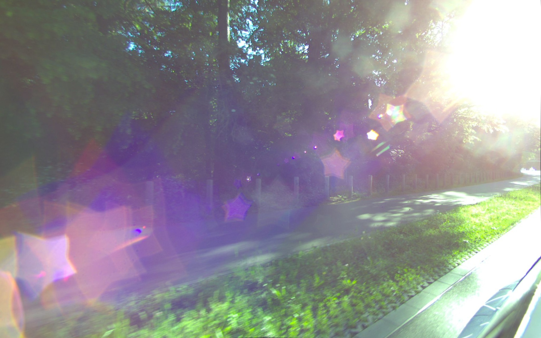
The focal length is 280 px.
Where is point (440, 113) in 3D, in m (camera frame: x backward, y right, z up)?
(-17.15, 10.63, 3.09)

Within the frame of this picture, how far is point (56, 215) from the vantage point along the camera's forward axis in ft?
18.0

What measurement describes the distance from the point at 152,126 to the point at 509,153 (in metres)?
44.2

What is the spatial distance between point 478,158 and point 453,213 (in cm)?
3819

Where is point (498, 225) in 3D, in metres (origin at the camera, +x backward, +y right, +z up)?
(-7.08, 5.87, -1.45)

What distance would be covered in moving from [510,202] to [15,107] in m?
15.9

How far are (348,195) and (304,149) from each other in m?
2.78

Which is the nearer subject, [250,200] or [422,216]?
[422,216]

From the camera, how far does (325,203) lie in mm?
9994

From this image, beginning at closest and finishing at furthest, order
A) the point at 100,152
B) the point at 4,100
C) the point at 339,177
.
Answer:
the point at 4,100
the point at 100,152
the point at 339,177

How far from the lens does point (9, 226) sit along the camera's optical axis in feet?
16.6

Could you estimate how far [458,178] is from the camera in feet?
79.2

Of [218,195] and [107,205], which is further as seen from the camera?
[218,195]

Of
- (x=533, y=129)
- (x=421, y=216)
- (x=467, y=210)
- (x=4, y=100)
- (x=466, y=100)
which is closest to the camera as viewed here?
(x=4, y=100)

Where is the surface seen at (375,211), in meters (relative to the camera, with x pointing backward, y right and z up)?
(-8.55, 3.32, -1.35)

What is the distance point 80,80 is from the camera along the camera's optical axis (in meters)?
5.24

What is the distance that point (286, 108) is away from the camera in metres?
13.1

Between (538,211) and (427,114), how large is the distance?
29.5ft

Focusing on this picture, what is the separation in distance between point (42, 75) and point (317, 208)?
717 centimetres

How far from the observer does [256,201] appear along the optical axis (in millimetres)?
8490

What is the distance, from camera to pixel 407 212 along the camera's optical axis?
869 centimetres

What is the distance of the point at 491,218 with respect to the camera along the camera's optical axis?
798 centimetres

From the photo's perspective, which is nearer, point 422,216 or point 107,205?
point 107,205
